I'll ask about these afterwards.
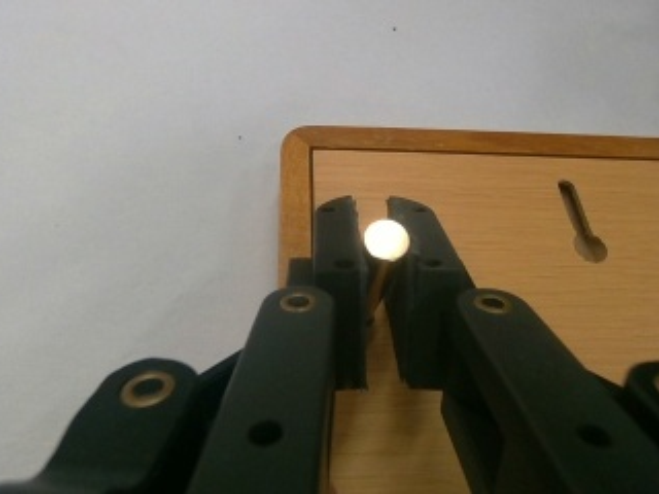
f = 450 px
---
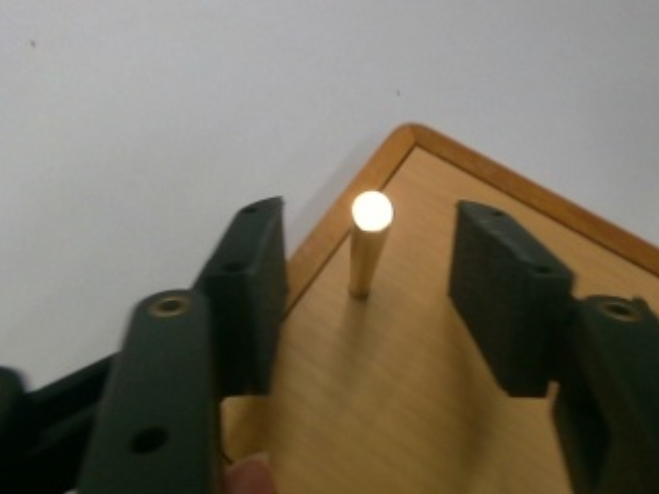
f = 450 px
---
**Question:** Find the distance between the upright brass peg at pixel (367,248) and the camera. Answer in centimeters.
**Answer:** 7.8

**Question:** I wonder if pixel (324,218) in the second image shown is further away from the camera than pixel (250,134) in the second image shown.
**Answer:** No

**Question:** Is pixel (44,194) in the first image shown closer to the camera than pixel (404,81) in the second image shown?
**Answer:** Yes

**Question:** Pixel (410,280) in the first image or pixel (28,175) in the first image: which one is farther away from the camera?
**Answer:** pixel (28,175) in the first image

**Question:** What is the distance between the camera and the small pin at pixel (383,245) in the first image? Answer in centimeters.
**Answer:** 8.9

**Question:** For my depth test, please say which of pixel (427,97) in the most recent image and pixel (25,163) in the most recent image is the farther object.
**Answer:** pixel (427,97) in the most recent image

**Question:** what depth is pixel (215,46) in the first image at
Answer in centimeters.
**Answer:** 18.2

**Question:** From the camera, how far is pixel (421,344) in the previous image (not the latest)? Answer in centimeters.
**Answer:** 8.2

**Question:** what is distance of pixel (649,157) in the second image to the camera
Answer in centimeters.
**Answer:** 17.3

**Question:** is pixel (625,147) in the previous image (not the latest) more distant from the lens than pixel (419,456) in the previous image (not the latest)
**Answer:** Yes

